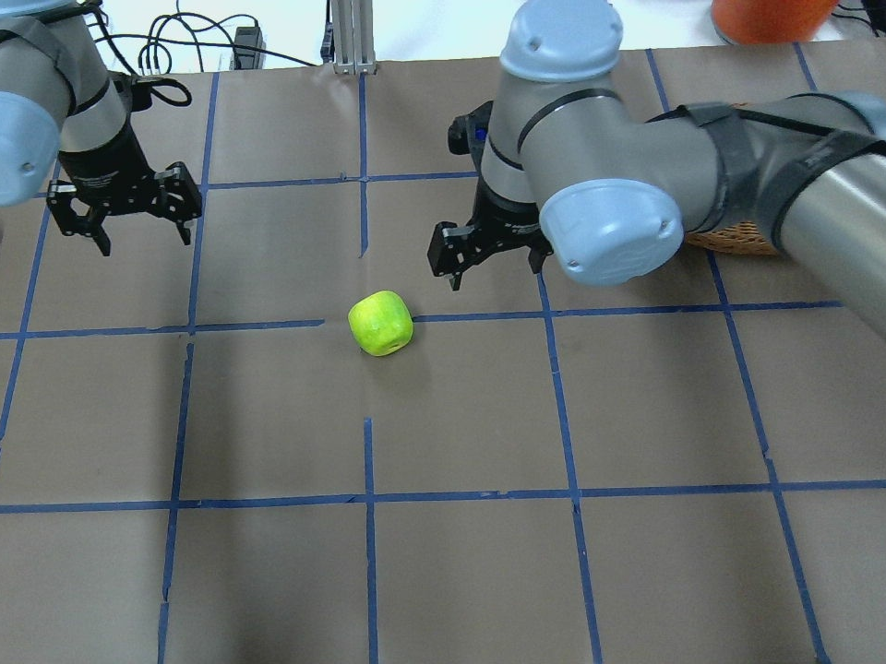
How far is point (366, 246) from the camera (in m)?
0.935
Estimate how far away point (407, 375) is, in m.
0.847
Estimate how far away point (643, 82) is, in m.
1.032
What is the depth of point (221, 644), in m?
0.725
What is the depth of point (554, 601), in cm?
72.6
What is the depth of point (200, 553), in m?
0.770
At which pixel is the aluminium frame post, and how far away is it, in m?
(353, 53), 1.035 m
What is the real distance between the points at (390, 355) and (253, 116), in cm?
47.3
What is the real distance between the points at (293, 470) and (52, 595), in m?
0.317
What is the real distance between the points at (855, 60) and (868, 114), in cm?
85.0
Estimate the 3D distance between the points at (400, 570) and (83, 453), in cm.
42.7
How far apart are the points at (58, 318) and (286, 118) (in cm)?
46.7
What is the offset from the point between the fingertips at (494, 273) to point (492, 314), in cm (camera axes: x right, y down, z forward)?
3.3, 4.1, 16.0
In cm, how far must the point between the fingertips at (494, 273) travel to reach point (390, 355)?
20.4
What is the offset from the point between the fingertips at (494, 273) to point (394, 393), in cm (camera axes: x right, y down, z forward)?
-10.2, 14.5, 12.2
